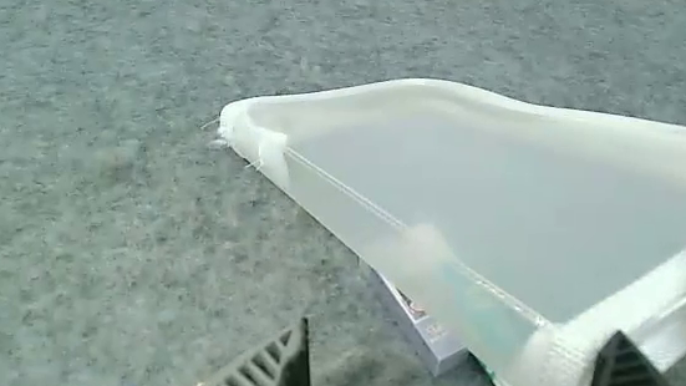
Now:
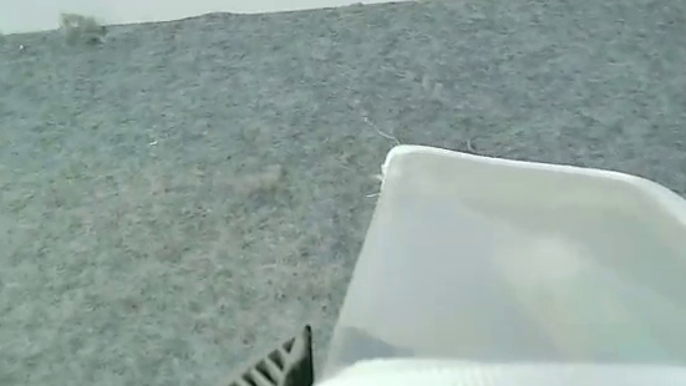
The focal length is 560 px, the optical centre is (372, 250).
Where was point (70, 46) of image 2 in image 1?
out of view
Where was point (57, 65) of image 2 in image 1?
out of view
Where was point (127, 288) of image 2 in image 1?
out of view
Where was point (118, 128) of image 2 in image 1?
out of view
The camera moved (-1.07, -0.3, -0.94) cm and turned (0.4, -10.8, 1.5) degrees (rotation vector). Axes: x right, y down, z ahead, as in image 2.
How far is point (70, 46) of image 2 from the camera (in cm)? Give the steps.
Match in image 1: out of view, so can't triangulate
Estimated depth ~ 35.5 cm
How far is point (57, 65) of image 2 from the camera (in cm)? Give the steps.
Match in image 1: out of view, so can't triangulate
Estimated depth ~ 34.5 cm
